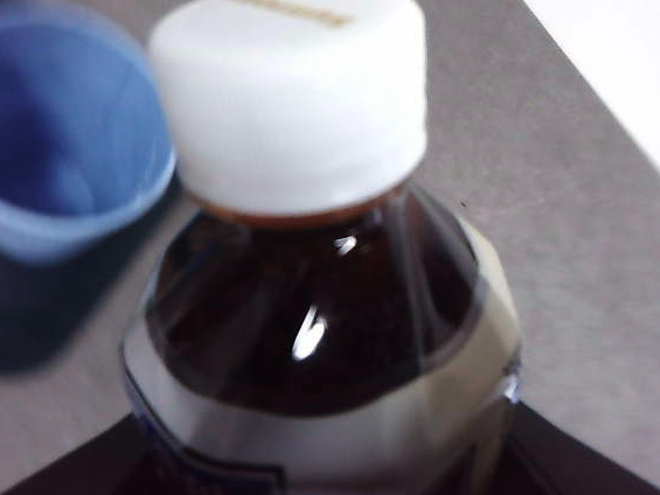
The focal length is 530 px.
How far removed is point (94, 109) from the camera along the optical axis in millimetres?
240

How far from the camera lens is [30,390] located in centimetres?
26.7

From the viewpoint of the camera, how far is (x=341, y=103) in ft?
0.202

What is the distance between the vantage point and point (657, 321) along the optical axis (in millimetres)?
536

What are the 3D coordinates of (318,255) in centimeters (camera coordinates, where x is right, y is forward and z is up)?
(-0.2, 6.9, -0.1)

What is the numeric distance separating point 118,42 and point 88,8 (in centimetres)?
13.7

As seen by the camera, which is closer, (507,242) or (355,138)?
(355,138)

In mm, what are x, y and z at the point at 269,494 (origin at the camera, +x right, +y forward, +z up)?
(-8, 67, -31)

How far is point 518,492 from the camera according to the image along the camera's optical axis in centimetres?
8.0

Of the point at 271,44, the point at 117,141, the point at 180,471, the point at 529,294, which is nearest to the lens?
the point at 271,44

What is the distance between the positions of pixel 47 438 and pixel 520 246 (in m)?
0.419

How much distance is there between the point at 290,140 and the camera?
0.062m

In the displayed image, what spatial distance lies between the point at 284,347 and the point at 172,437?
34 millimetres

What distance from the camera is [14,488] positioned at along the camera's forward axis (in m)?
0.071

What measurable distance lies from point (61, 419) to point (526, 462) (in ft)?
0.862

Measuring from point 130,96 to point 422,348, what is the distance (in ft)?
0.653

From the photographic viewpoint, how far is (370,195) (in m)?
0.065

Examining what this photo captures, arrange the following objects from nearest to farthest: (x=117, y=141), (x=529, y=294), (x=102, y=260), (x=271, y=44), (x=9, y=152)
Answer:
(x=271, y=44)
(x=117, y=141)
(x=9, y=152)
(x=102, y=260)
(x=529, y=294)

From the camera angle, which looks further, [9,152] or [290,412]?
[9,152]

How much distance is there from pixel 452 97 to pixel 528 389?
279 millimetres

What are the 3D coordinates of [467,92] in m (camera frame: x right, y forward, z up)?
(0.136, 0.521, 0.153)

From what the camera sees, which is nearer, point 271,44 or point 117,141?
point 271,44

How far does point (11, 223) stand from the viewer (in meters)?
0.195
